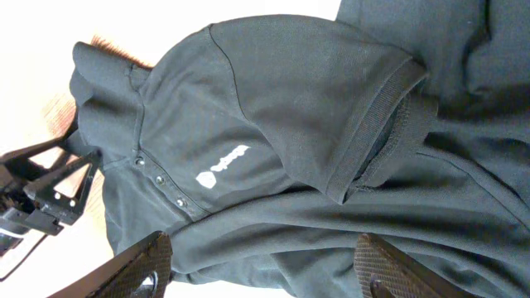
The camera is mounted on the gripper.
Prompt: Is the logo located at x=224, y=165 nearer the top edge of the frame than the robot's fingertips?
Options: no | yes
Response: yes

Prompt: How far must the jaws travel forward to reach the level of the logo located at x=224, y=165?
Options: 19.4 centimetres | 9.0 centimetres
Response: 19.4 centimetres

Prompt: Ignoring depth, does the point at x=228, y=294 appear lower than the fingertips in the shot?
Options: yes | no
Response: yes

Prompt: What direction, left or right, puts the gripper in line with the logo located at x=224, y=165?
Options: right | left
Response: left

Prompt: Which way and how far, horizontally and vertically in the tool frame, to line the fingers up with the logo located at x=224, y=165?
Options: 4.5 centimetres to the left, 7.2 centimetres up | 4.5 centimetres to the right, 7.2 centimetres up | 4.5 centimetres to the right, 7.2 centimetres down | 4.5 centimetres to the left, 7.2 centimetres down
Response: 4.5 centimetres to the left, 7.2 centimetres down

